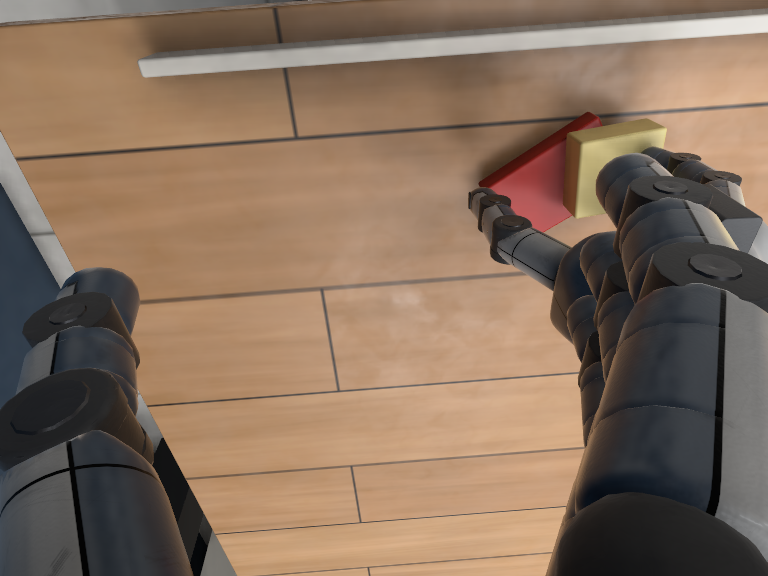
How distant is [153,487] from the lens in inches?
2.98

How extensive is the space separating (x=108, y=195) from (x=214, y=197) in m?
0.077

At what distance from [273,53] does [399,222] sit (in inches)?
5.94

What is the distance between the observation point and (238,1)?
3.222ft

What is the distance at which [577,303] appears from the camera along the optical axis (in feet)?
0.477

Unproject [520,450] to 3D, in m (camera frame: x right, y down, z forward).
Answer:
(0.164, 0.195, 0.541)

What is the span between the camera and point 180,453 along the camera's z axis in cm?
51.3

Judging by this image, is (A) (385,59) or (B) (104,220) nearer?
(A) (385,59)

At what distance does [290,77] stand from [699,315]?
0.969 ft

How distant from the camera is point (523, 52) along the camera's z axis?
0.296 meters

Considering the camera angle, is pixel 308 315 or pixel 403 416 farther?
pixel 403 416

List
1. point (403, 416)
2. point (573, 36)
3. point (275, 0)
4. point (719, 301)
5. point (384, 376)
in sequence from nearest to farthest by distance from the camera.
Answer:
point (719, 301) < point (573, 36) < point (384, 376) < point (403, 416) < point (275, 0)

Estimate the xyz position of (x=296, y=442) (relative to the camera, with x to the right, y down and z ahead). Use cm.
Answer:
(-9.9, 17.5, 51.2)

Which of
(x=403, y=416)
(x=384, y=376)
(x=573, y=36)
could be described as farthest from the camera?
(x=403, y=416)

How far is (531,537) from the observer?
66.2 cm

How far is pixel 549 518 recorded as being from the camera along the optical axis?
63.4 cm

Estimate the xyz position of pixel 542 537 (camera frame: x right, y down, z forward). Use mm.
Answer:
(233, 367, 664)

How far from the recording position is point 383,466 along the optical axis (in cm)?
54.6

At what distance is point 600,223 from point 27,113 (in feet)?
1.401

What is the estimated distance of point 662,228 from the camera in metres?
0.085

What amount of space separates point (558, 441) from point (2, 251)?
1383 millimetres

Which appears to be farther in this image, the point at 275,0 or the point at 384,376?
the point at 275,0

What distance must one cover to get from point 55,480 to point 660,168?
0.454 ft
